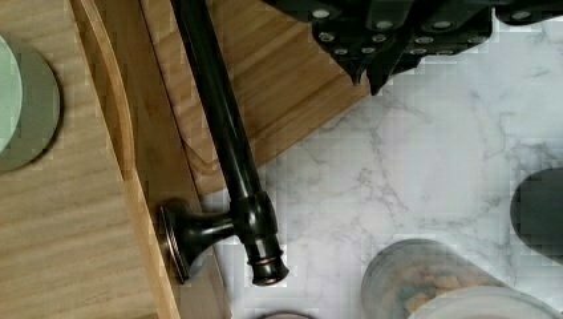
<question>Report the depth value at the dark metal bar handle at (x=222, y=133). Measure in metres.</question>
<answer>0.261 metres</answer>
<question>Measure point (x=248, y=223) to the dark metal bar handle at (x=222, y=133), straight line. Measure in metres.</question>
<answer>0.059 metres</answer>
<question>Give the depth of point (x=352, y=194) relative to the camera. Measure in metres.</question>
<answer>0.342 metres</answer>
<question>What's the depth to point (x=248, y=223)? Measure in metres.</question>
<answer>0.254 metres</answer>
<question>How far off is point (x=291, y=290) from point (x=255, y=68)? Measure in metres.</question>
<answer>0.188 metres</answer>
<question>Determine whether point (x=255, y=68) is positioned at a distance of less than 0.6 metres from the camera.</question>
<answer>Yes</answer>
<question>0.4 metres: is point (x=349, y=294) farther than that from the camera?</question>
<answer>No</answer>
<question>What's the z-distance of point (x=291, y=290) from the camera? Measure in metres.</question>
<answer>0.347 metres</answer>
